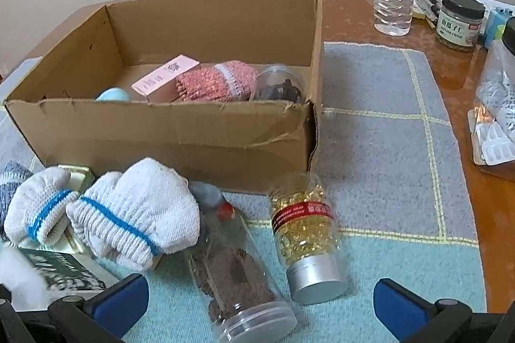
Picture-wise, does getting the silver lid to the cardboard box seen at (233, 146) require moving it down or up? up
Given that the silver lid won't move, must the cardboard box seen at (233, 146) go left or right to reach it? right
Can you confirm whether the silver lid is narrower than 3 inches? yes
